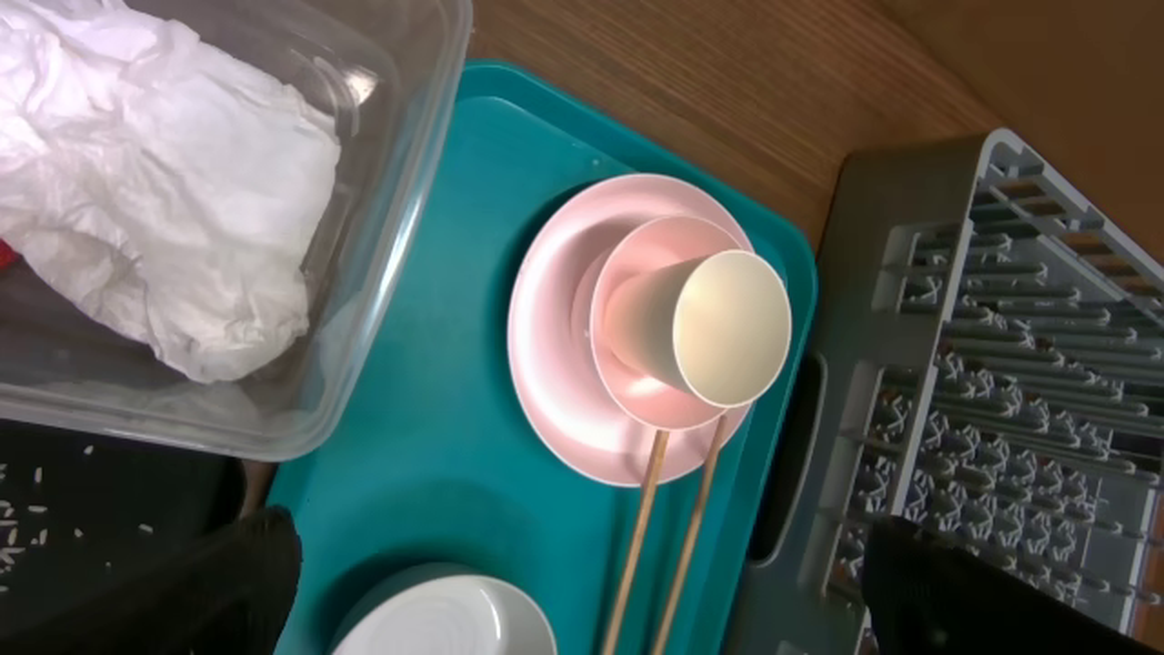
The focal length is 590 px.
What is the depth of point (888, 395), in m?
0.376
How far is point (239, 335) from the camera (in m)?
0.247
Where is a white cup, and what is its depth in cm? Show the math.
Location: (697, 328)
Edge pixels: (628, 281), (787, 354)
Span in pixels = √((787 - 628)² + (354 - 281)²) = 175 px
Actual span ≈ 9.0 cm
Distance = focal length × actual span / span in pixels = 590 × 9.0 / 175 = 30.3 cm
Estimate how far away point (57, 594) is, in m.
0.244
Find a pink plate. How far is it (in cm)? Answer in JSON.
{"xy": [584, 426], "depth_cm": 35.1}
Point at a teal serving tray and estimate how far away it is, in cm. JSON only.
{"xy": [433, 483], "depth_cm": 31.9}
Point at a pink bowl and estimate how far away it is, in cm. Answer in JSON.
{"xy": [677, 239], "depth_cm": 33.5}
